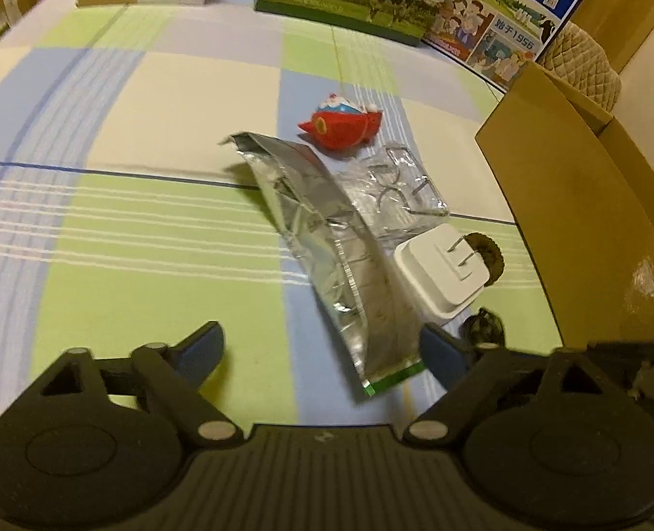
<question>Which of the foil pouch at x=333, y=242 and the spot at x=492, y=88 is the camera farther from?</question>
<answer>spot at x=492, y=88</answer>
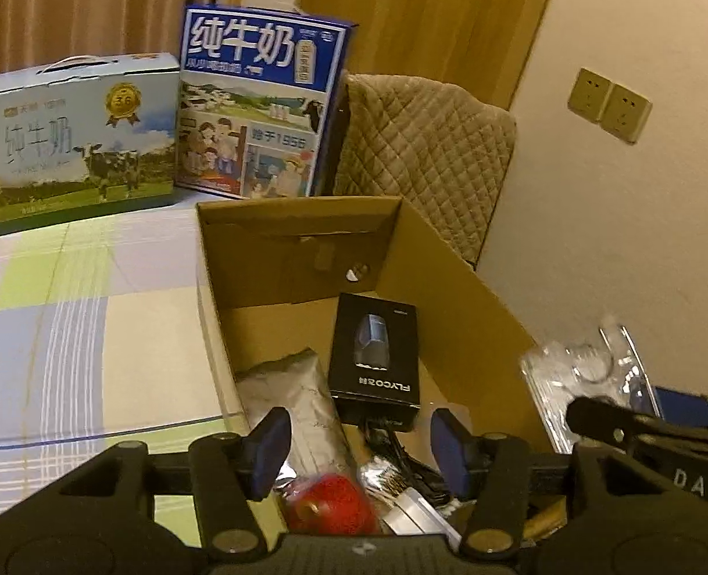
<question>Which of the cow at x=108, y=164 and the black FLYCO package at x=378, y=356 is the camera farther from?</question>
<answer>cow</answer>
